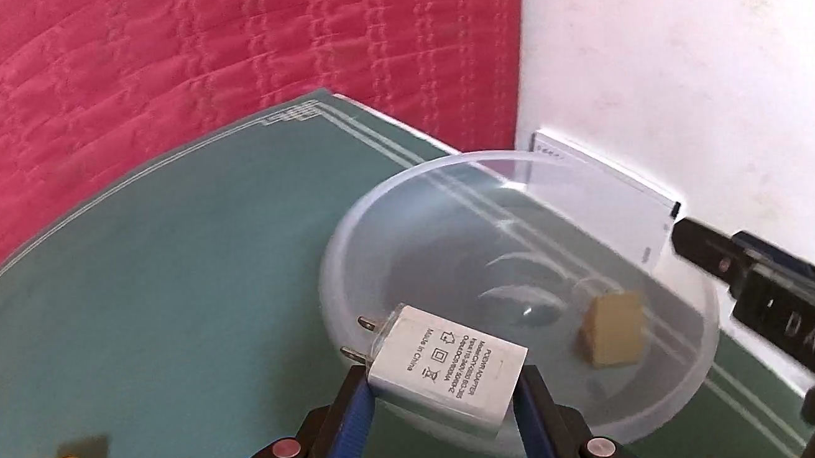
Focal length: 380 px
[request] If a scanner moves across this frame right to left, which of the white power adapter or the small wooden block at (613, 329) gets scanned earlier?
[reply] The small wooden block.
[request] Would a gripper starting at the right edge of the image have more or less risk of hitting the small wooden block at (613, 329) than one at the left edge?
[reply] More.
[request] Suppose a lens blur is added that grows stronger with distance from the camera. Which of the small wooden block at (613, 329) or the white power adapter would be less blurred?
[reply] The white power adapter.
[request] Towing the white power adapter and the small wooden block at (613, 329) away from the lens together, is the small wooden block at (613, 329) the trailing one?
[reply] No.
